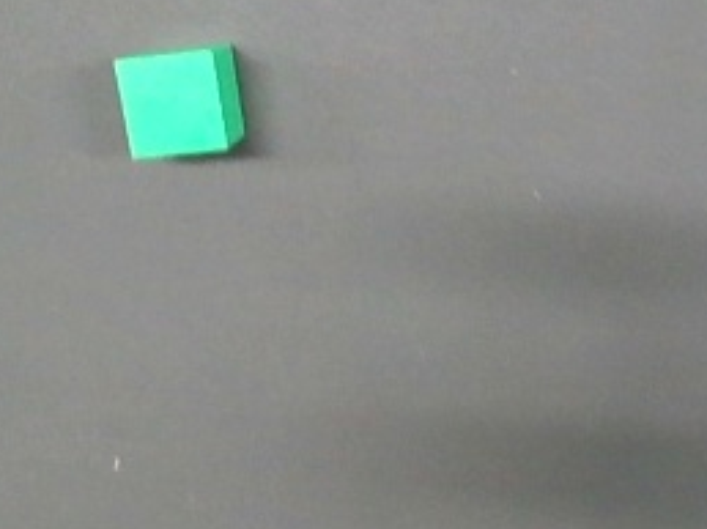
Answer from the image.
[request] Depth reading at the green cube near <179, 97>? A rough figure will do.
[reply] Roughly 37 cm from the viewpoint.
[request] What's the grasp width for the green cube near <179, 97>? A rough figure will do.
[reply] 4 cm
